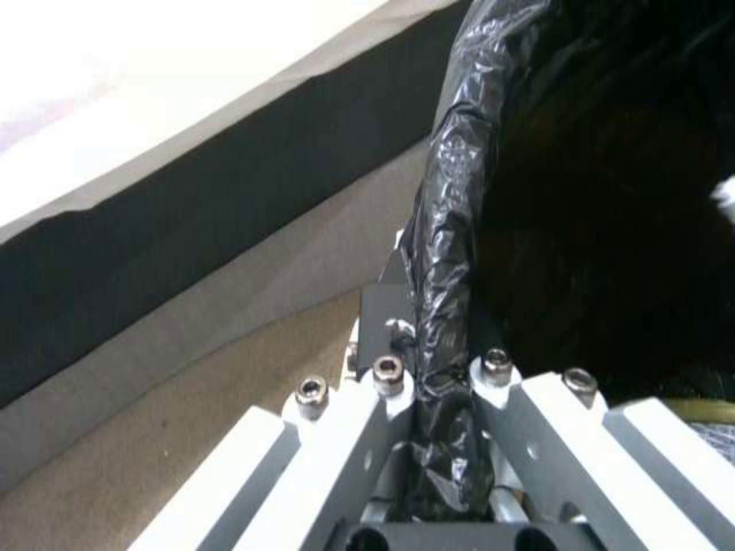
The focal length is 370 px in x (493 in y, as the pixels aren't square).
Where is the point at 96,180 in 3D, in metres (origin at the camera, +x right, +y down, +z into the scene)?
(-0.218, -0.061, 0.303)

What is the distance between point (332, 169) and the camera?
47.1 centimetres

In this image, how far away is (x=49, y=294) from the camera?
0.357 meters

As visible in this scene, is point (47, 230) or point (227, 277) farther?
point (227, 277)

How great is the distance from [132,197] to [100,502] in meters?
0.359

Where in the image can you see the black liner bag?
(448, 305)

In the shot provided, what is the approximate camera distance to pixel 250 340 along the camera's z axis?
24.37 inches

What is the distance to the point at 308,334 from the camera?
1.963ft

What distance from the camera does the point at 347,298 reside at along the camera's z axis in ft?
2.049

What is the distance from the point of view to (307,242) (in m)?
0.552

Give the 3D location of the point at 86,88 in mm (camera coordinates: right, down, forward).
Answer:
(-208, -108, 279)

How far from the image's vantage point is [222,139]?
0.374 metres

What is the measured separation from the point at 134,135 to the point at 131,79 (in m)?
0.032

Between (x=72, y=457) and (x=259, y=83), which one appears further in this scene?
(x=72, y=457)

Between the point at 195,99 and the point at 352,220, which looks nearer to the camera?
the point at 195,99

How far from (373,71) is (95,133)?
27.9 centimetres

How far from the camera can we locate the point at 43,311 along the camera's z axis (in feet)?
1.186

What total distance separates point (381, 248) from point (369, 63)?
0.736 ft
